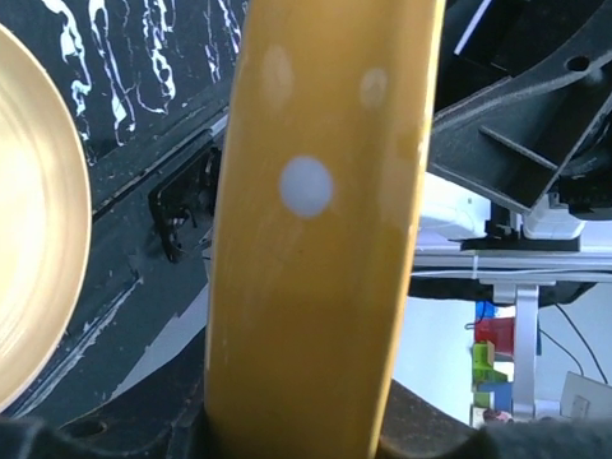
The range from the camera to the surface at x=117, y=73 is 0.41 meters.
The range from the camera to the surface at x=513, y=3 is 0.28 meters.
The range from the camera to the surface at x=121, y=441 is 0.06 meters.
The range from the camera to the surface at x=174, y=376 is 0.09 meters.
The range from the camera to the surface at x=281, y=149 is 0.06 meters.
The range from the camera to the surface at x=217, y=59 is 0.57 meters.
